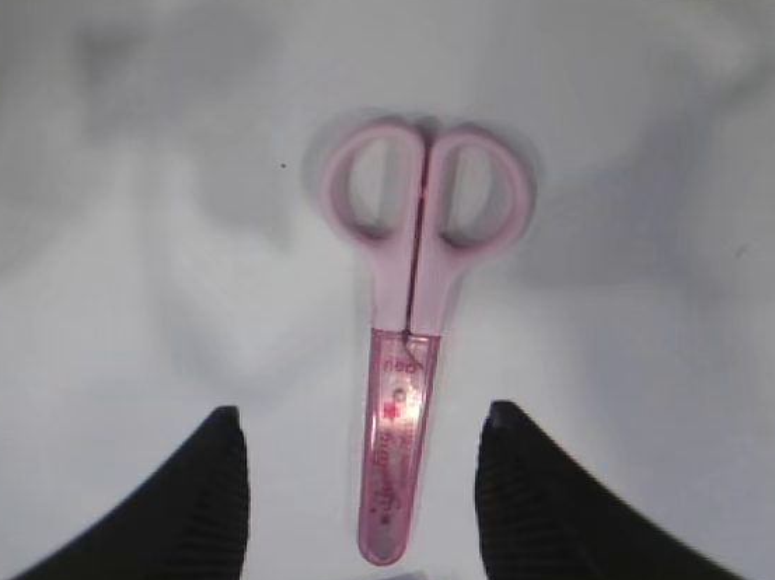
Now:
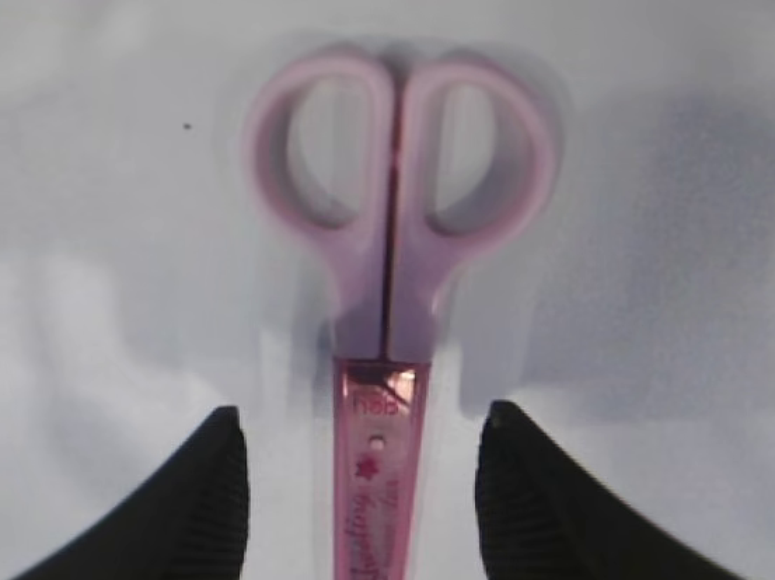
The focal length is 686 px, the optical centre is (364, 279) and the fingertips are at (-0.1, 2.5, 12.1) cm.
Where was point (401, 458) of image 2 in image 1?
[416, 406]
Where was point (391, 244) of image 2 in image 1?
[417, 250]
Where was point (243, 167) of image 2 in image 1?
[318, 196]
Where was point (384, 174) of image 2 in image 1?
[415, 202]
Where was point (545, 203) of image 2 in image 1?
[523, 229]
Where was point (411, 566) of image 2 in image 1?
[419, 496]
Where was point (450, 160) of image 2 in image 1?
[461, 195]
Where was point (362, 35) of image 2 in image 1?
[405, 112]
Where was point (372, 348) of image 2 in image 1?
[399, 323]
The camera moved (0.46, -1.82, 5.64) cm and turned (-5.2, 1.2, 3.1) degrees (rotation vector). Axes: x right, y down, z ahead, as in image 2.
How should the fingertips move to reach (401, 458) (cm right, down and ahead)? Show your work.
Match in image 1: (416, 406)
Lens distortion: small
Corrected for the turn = (416, 406) rotated by (5.2, -1.2, -3.1) degrees = (406, 340)
Disparity in y = 340 - 458 = -118 px
Pixels from centre = 340 - 279 = 61 px
Depth = (focal length · move down - pixels from centre · move ahead) / disparity = (686 · (-1.82) - 61 · 5.64) / (-118) = (-1248.52 - 344.04) / (-118) = -1592.56 / (-118) = 13.5 cm
Right of the camera = (x - centre x) · depth / focal length = (401 - 364) · 13.5 / 686 = 0.7 cm
Down from the camera = (y - centre y) · depth / focal length = (458 - 279) · 13.5 / 686 = 3.5 cm
Offset = (right, down, depth) - fingertips = (0.7, 3.5, 13.5) - (-0.1, 2.5, 12.1) = (0.8, 1.0, 1.4) cm
Would the fingertips close on that exact spot? maybe
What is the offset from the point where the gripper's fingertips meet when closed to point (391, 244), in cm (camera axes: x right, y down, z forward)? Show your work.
Match in image 1: (417, 250)
Lens distortion: small
Corrected for the turn = (417, 250) rotated by (5.2, -1.2, -3.1) degrees = (400, 185)
Disparity in y = 185 - 244 = -59 px
Pixels from centre = 185 - 279 = -94 px
Depth = (focal length · move down - pixels from centre · move ahead) / disparity = (686 · (-1.82) - (-94) · 5.64) / (-59) = (-1248.52 - (-530.16)) / (-59) = -718.36 / (-59) = 12.2 cm
Right of the camera = (x - centre x) · depth / focal length = (391 - 364) · 12.2 / 686 = 0.5 cm
Down from the camera = (y - centre y) · depth / focal length = (244 - 279) · 12.2 / 686 = -0.6 cm
Offset = (right, down, depth) - fingertips = (0.5, -0.6, 12.2) - (-0.1, 2.5, 12.1) = (0.6, -3.1, 0.1) cm
Would the fingertips close on that exact spot? no
